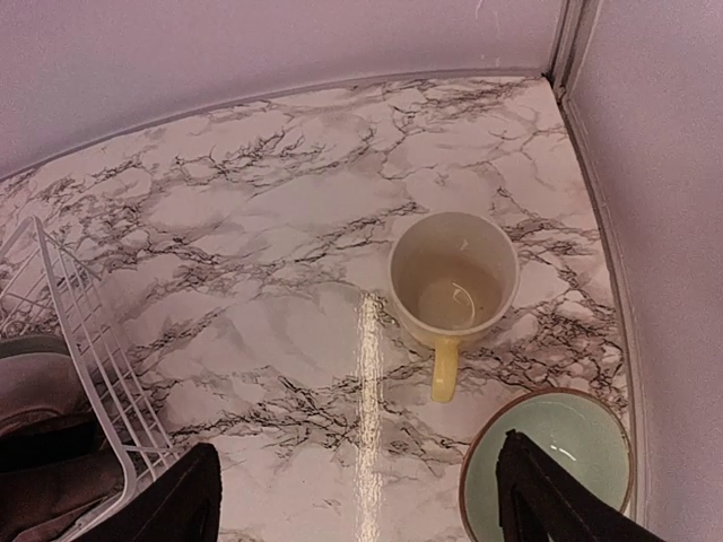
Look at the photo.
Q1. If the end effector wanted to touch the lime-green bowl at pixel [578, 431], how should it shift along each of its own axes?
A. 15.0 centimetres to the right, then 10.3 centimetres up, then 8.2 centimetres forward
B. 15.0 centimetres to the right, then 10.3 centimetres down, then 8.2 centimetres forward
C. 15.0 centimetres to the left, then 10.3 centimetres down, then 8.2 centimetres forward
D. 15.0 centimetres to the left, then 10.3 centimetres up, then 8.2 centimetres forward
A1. B

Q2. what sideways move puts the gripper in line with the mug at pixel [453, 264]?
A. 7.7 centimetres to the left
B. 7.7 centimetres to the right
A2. B

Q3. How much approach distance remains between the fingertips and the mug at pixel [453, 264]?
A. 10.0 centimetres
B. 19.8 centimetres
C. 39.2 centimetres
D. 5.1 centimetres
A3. B

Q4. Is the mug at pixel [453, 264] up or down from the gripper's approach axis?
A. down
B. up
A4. A

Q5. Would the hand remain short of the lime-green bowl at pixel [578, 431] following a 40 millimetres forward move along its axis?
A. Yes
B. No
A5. A

